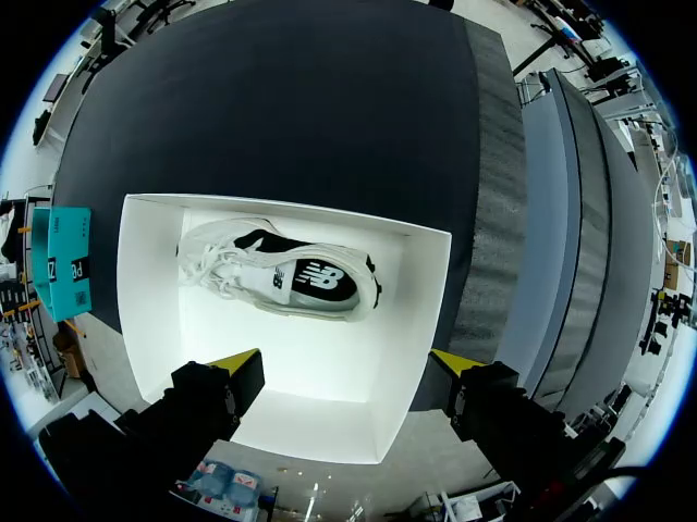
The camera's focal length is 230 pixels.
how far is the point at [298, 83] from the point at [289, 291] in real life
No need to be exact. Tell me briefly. About 0.35 metres apart.
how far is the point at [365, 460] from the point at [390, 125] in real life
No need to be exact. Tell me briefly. About 0.49 metres apart.
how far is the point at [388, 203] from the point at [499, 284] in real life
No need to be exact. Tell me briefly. About 0.25 metres apart.
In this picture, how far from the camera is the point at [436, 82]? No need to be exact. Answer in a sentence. Its depth is about 0.30 metres.
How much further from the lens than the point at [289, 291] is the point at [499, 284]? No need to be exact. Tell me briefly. by 0.10 metres
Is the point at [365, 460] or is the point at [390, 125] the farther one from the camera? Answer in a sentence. That's the point at [390, 125].
